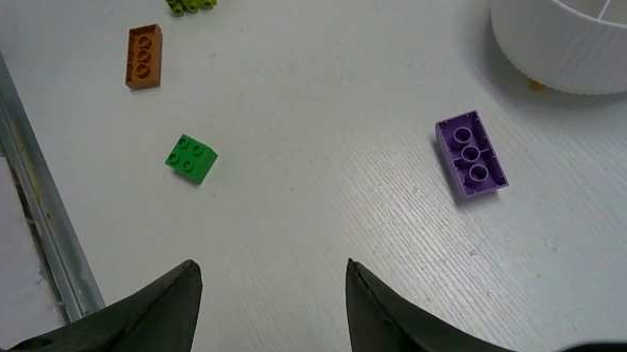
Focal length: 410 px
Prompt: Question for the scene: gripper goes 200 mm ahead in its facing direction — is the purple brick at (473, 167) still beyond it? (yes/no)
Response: No

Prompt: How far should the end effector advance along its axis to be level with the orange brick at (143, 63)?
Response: About 298 mm along the axis.

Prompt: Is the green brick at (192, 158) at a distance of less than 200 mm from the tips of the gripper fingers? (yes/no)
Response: No

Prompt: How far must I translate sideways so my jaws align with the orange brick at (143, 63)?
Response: My estimate is 141 mm left.

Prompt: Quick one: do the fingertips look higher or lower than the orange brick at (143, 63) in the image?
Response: In the image, the fingertips appear lower than the orange brick at (143, 63).

